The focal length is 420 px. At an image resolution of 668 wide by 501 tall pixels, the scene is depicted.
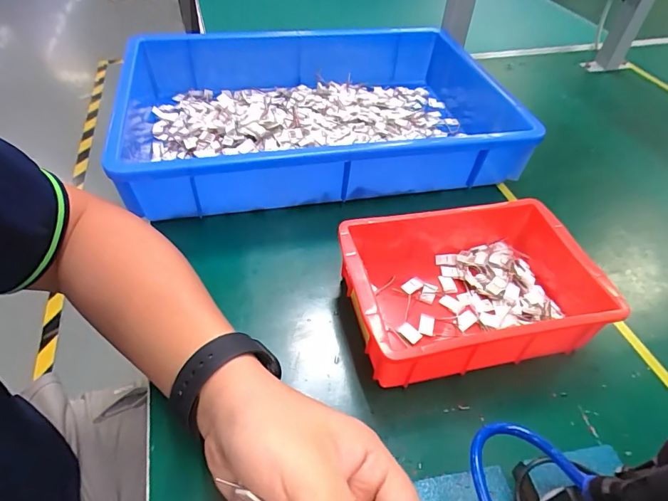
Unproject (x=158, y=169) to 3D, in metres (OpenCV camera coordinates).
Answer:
(-0.147, -0.068, 0.350)

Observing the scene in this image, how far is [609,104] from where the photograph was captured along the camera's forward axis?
60.1 cm

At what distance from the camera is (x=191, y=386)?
9.60 inches

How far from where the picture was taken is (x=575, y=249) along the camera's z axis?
0.356 meters

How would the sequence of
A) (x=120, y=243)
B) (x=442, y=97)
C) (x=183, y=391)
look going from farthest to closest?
(x=442, y=97), (x=120, y=243), (x=183, y=391)

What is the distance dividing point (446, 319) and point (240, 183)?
22.0 cm

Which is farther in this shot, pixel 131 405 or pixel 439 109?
pixel 439 109

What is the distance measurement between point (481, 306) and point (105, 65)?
5.575 ft

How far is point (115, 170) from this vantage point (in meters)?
0.341

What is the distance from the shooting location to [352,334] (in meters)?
0.349

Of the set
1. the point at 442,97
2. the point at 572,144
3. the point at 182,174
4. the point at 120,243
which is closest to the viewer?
the point at 120,243

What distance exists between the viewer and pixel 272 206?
0.425 metres

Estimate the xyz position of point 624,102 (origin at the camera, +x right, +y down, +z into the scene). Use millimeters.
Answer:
(412, -209, 594)

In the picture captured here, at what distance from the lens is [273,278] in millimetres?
383

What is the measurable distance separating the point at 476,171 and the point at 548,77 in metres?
0.344

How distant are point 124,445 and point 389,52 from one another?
22.60 inches

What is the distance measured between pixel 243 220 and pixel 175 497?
0.836 ft

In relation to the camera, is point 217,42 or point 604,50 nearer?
point 217,42

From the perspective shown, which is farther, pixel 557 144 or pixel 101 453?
pixel 557 144

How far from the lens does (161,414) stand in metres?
0.291

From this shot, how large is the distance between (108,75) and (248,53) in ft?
4.137

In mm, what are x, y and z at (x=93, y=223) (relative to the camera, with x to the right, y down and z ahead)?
(-178, -20, 311)

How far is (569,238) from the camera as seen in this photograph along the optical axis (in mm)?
360
